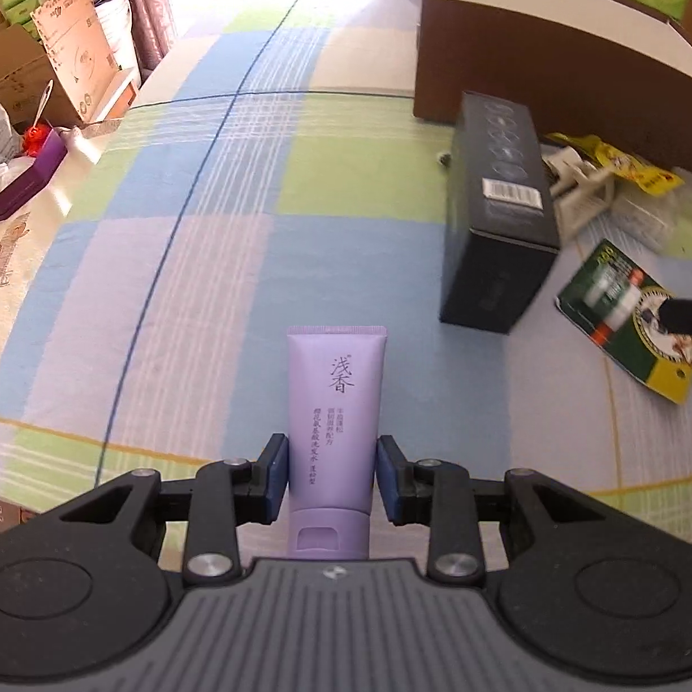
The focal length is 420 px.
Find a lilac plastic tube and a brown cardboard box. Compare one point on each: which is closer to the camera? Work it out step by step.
Lilac plastic tube: pixel (334, 362), depth ≈ 14.9 cm
Brown cardboard box: pixel (74, 56), depth ≈ 80.8 cm
Comparison: 14.9 < 80.8
Answer: lilac plastic tube
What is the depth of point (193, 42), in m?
0.436
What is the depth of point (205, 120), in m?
0.347
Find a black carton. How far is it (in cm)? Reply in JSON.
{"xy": [501, 245], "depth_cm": 17.0}
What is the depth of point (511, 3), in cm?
34.5
